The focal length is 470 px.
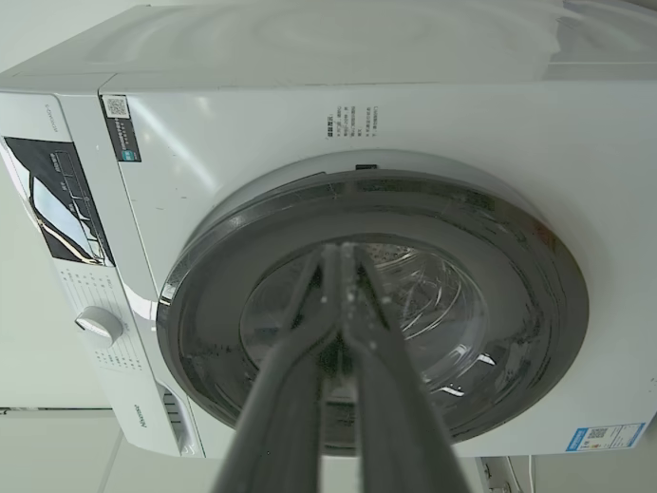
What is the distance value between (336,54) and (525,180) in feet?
0.792

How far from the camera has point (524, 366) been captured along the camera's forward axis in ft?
1.923

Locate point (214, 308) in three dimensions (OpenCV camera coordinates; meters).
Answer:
(-0.127, 0.068, 0.527)

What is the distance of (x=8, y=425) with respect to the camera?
1.618 m

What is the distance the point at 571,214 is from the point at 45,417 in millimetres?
1796

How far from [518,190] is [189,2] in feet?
2.595

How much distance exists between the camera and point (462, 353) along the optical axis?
631 mm

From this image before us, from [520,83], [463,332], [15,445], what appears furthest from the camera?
[15,445]

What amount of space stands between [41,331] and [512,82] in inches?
60.24

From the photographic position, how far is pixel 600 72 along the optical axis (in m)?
0.441

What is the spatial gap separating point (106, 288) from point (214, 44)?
0.319 m

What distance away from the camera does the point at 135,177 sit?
18.54 inches

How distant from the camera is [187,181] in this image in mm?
473

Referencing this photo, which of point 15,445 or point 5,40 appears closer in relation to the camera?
point 5,40

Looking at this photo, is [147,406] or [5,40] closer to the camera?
[147,406]

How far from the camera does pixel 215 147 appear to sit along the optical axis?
450 mm

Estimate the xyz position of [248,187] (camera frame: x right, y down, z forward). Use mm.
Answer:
(-80, -59, 468)

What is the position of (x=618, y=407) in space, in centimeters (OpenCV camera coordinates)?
(44.6, 24.7, 71.8)

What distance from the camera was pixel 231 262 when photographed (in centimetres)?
47.5

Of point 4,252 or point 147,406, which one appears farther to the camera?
point 4,252

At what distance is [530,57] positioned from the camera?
0.490 m

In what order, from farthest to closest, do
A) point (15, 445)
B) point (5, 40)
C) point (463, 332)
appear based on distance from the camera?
1. point (15, 445)
2. point (5, 40)
3. point (463, 332)

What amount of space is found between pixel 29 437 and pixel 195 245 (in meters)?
1.560
